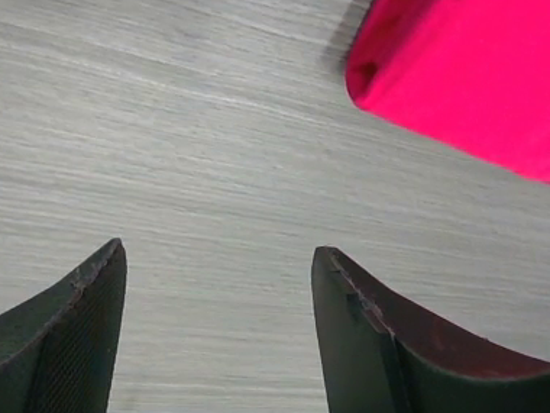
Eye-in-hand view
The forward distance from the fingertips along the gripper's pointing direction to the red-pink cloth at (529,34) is 131 mm.
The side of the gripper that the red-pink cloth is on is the right.
